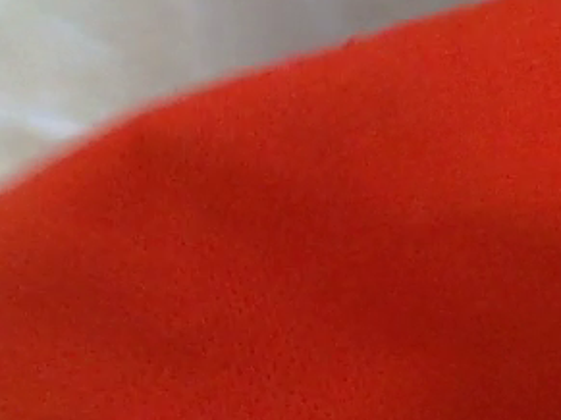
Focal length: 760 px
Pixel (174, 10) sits 8 inches from the camera.
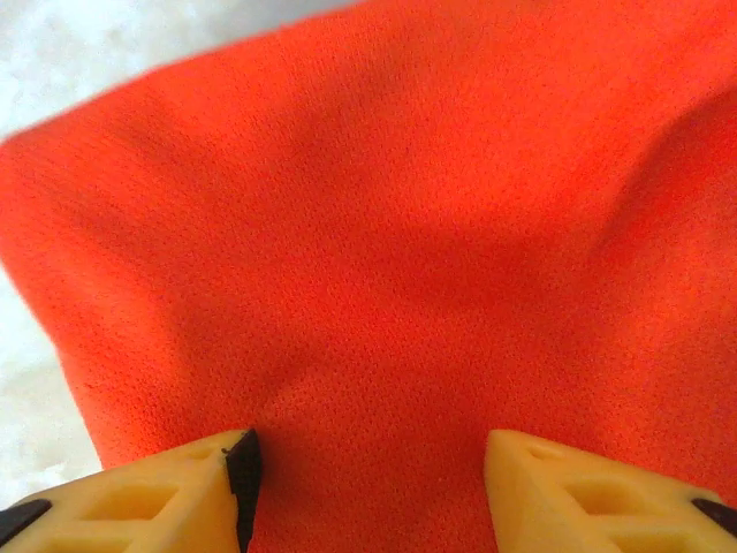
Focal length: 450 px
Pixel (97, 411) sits 4 inches from the camera.
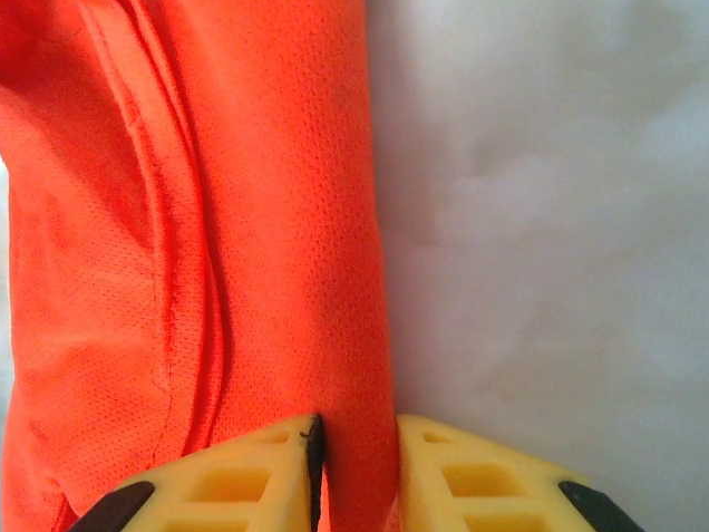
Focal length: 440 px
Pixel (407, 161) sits 4 inches from the camera.
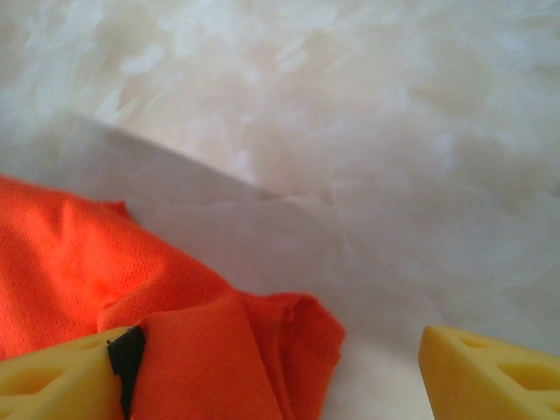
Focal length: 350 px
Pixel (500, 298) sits 5 inches from the camera.
